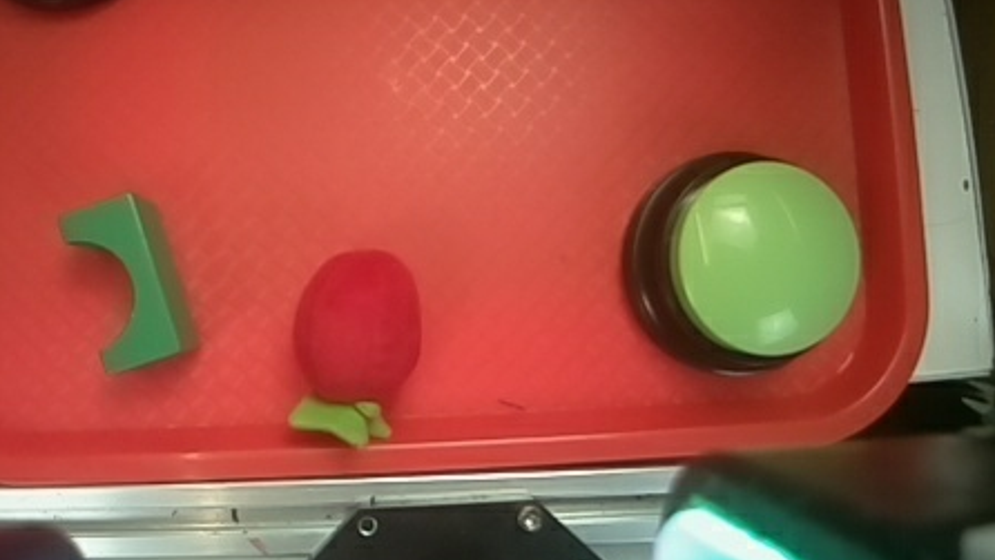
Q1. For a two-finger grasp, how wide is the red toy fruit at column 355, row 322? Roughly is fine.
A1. roughly 4 centimetres

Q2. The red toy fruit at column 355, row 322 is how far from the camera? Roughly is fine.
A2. roughly 25 centimetres

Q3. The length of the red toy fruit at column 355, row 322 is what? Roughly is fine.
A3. roughly 7 centimetres

